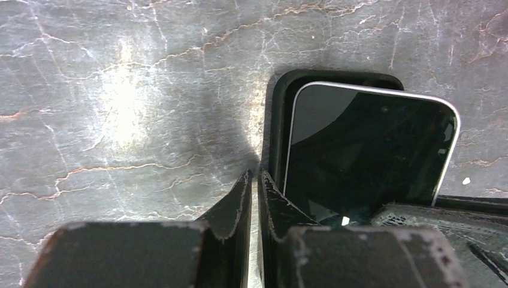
Determine whether the black phone case near (295, 78) is within 10 cm of the end-effector fingertips.
Answer:
Yes.
